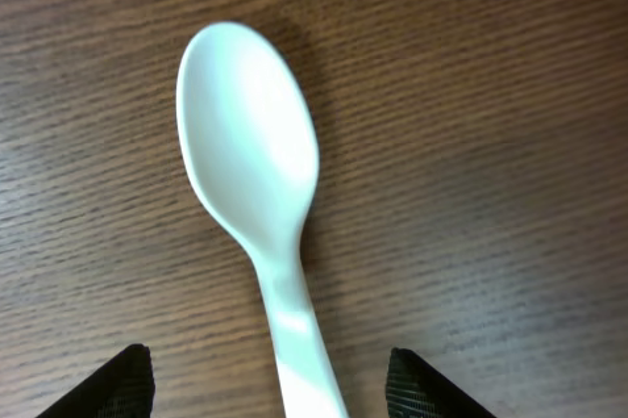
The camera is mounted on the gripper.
Operator: Determine if the end effector, advanced 6 cm along its pointing direction, would still be short of the loose spoon at column 252, row 132. Reply YES or NO.
Robot: NO
Operator: Find the left/right offset of the loose spoon at column 252, row 132 relative to the tips of the gripper.
Robot: left by 0.4 cm
